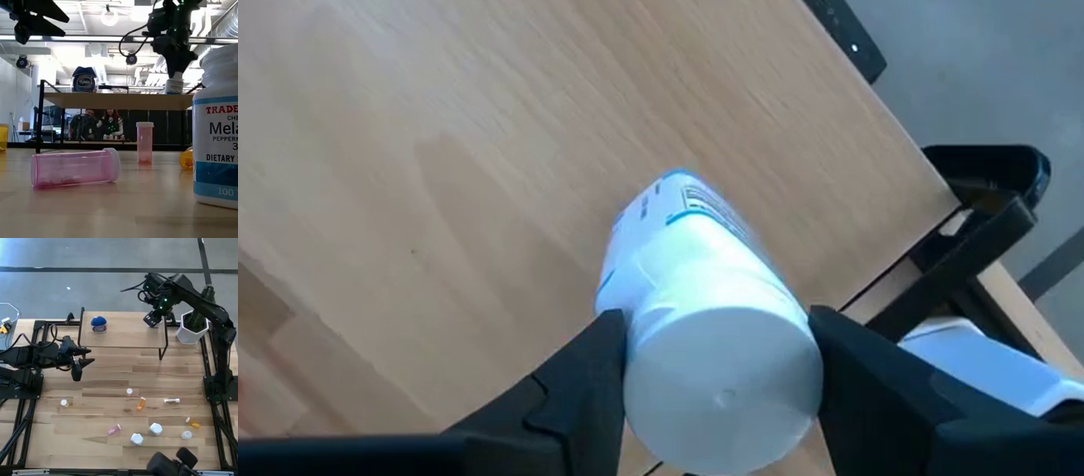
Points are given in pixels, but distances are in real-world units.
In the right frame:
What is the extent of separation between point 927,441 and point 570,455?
0.145 ft

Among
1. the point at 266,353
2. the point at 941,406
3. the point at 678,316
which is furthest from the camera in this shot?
the point at 266,353

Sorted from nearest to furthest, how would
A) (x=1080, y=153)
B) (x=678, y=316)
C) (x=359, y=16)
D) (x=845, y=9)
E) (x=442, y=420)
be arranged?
(x=678, y=316) < (x=359, y=16) < (x=442, y=420) < (x=845, y=9) < (x=1080, y=153)

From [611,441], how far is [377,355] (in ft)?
0.42

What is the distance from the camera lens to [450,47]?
16.0 cm

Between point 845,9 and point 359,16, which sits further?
point 845,9

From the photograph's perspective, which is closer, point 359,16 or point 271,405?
point 359,16

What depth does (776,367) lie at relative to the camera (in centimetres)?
8.7

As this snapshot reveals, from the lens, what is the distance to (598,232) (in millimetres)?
172

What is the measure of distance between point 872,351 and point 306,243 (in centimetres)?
17.9

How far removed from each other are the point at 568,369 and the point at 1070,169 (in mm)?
1518

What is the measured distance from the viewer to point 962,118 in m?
1.16

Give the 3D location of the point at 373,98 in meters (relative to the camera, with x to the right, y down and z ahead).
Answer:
(-0.092, -0.045, 0.162)

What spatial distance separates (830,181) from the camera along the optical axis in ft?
0.57

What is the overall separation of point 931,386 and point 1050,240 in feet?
4.87

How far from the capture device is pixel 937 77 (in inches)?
45.14

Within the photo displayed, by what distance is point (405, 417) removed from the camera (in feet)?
1.11

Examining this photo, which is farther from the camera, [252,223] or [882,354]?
[252,223]

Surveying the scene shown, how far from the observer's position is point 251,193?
16.7 cm

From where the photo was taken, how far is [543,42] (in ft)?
0.53

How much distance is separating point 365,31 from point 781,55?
0.13m

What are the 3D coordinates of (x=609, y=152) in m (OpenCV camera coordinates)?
(-0.017, -0.028, 0.167)

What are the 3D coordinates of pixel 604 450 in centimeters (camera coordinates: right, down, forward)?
(-0.9, 3.5, 8.1)
